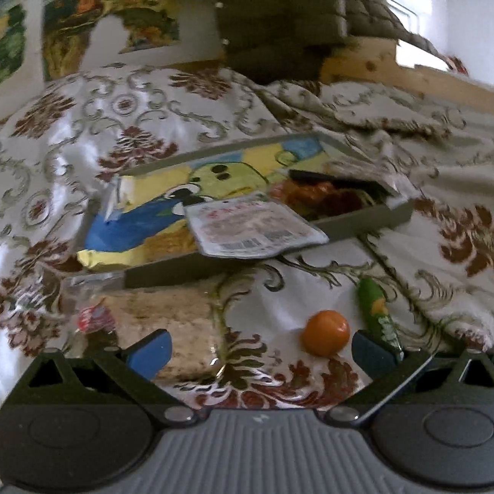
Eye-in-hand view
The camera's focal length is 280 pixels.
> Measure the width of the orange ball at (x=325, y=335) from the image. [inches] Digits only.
1.4
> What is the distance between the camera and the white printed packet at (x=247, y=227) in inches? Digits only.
9.8
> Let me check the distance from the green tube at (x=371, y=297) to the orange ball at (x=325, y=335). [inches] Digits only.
2.2
